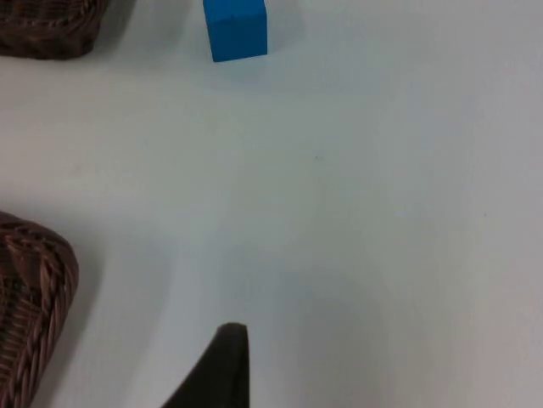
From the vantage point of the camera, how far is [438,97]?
44.4 centimetres

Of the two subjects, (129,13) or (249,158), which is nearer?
(249,158)

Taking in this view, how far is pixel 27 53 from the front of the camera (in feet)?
1.469

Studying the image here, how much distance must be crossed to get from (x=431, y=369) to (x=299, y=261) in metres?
0.117

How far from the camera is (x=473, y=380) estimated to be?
35.3 centimetres

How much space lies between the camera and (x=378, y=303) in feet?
1.226

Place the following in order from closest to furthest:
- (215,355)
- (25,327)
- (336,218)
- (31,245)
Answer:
(215,355) < (31,245) < (25,327) < (336,218)

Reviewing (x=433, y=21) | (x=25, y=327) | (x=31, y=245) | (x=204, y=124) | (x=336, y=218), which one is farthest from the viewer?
(x=433, y=21)

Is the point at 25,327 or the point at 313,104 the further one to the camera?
the point at 313,104

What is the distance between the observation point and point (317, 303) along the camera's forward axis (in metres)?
0.374

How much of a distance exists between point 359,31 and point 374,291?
243 millimetres

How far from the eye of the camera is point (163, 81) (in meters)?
0.452

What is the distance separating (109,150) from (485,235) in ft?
0.997

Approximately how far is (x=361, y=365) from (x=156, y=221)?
7.30 inches

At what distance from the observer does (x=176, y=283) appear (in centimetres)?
38.0

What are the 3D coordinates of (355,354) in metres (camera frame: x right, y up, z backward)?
(0.058, -0.094, -0.360)

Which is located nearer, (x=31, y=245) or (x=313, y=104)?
(x=31, y=245)

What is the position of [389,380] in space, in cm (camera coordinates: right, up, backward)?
(8.0, -11.0, -35.3)

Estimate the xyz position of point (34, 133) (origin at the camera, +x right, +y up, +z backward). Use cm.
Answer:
(-19.5, 7.1, -43.2)

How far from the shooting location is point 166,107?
0.441 meters

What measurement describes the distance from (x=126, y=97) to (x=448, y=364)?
33.0 centimetres

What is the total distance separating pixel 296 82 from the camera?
450 mm

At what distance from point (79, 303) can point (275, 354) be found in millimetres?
146
